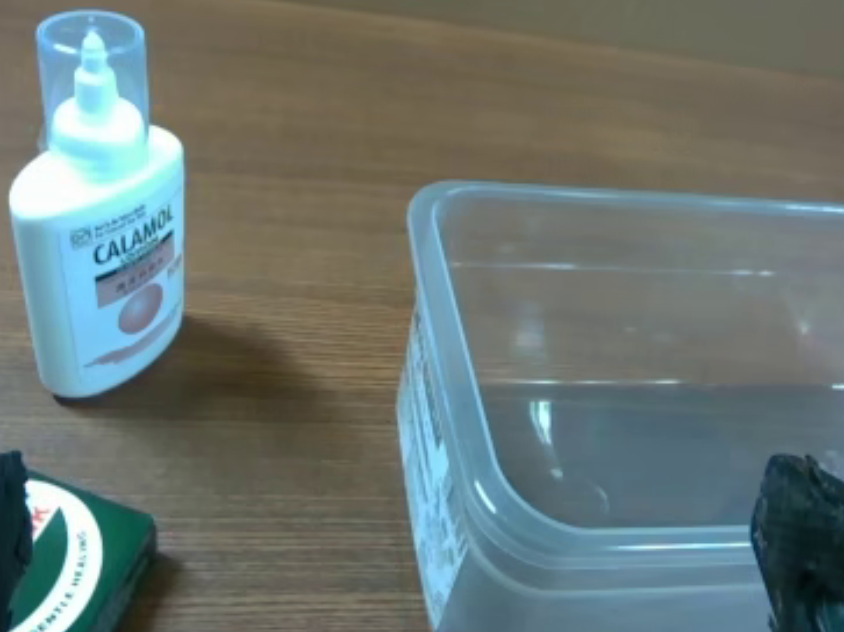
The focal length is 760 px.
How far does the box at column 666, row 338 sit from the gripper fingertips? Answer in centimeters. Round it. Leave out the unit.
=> 23
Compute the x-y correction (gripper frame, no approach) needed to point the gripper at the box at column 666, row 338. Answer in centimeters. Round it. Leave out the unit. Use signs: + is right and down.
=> (11, 10)
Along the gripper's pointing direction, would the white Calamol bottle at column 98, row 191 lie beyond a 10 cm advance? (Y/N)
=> Y
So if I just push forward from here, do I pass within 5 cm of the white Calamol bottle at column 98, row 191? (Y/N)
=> N
